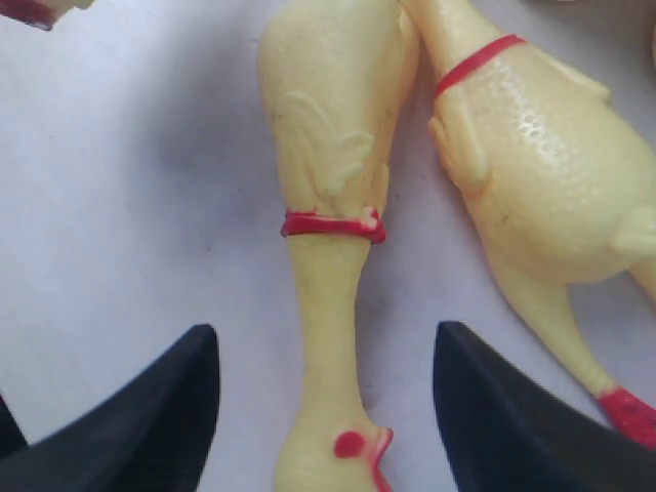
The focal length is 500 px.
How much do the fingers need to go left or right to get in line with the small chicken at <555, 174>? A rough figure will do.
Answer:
100 mm to the right.
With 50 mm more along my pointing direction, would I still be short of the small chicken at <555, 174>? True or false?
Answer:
True.
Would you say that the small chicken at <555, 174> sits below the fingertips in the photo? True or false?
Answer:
False.
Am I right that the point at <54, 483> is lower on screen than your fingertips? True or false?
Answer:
True.
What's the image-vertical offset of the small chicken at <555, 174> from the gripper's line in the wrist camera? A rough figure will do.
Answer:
15 mm up.
